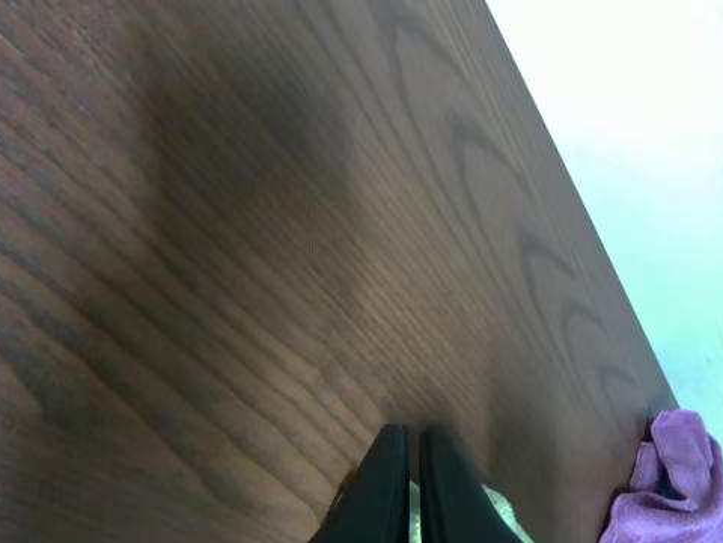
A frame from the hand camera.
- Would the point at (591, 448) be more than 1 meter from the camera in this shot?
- no
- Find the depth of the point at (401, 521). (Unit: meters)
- 0.06 meters
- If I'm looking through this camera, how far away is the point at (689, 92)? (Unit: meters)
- 0.36 meters
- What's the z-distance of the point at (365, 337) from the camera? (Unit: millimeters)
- 267 millimeters
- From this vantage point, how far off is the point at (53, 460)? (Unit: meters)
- 0.17 meters
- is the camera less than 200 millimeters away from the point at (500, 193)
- no
